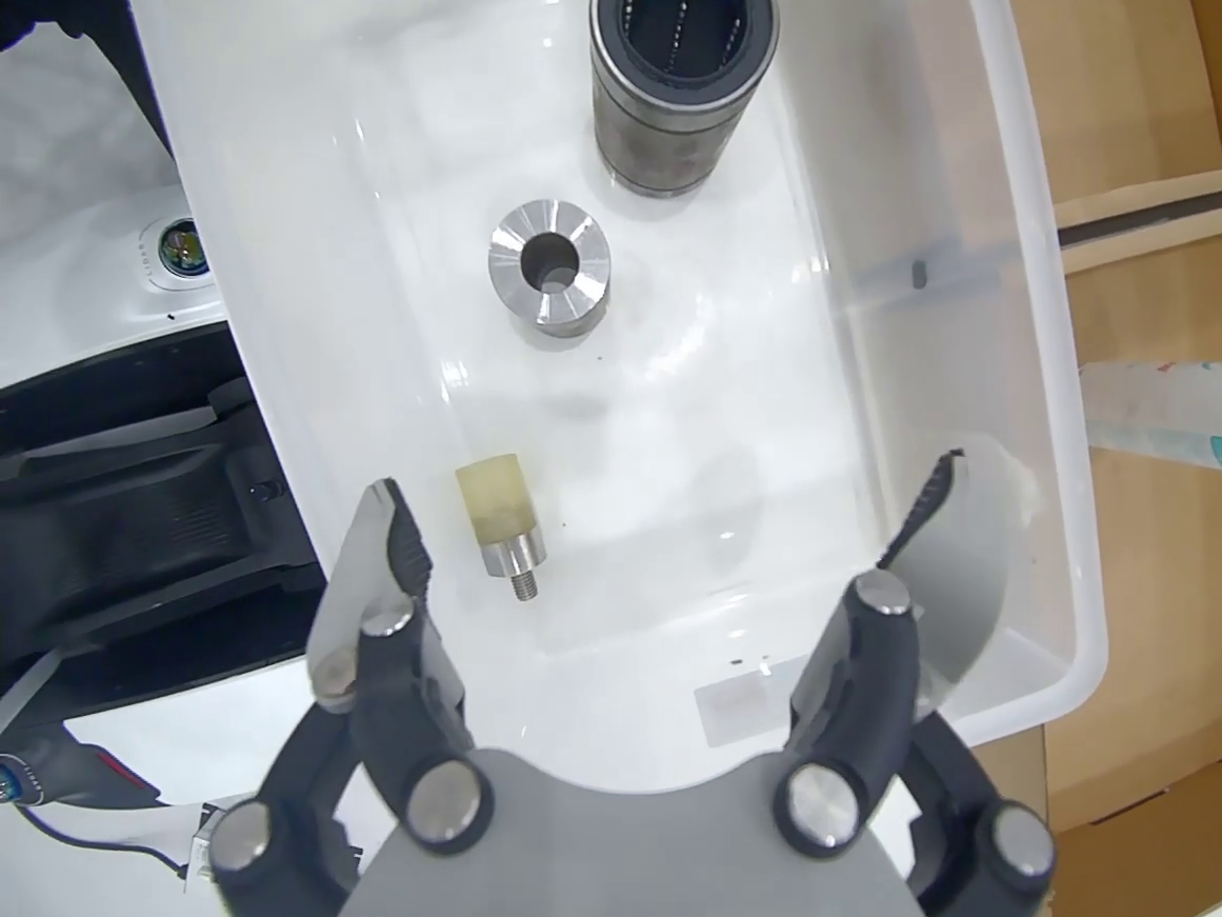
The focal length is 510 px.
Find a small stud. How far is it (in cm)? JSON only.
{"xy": [498, 519], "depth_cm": 20.9}
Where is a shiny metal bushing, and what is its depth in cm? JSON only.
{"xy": [547, 263], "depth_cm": 16.9}
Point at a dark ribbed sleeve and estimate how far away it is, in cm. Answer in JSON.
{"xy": [681, 58], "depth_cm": 16.4}
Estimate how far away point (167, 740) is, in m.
0.457
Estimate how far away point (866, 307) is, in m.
0.202
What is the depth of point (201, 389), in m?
0.520
